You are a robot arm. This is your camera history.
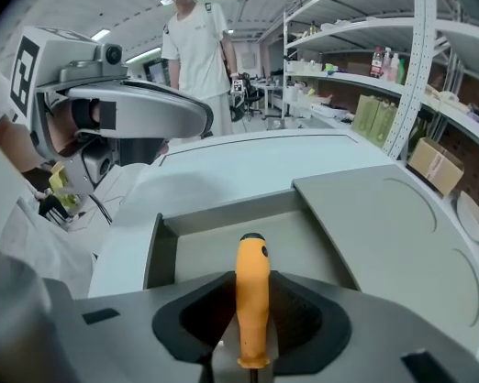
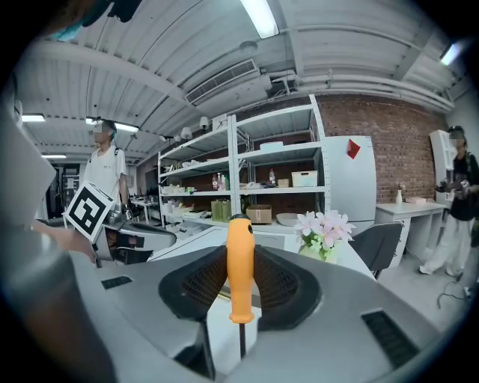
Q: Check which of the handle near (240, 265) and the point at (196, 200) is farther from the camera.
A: point at (196, 200)
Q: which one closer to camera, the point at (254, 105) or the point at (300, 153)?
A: point at (300, 153)
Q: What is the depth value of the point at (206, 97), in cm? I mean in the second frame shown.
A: 156.0
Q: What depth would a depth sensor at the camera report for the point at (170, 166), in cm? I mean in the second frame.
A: 226.6
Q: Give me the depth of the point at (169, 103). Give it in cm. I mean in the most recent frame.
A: 175.0
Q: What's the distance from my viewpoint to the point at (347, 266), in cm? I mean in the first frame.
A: 6.6
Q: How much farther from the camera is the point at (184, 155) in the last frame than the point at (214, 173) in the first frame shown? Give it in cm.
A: 201.3
